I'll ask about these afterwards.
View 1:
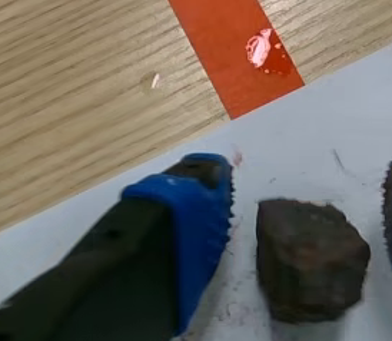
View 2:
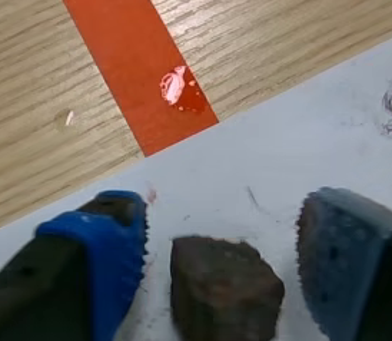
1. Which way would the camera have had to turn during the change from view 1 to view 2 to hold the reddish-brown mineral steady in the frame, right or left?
left
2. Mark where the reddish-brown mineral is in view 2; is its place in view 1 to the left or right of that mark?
right
